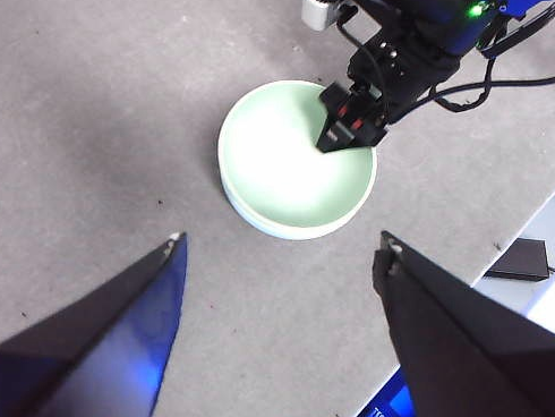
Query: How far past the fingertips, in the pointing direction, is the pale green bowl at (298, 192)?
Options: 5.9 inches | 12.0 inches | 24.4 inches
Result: 12.0 inches
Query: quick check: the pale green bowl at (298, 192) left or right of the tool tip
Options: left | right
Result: right
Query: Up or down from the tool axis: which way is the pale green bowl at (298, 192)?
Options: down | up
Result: down
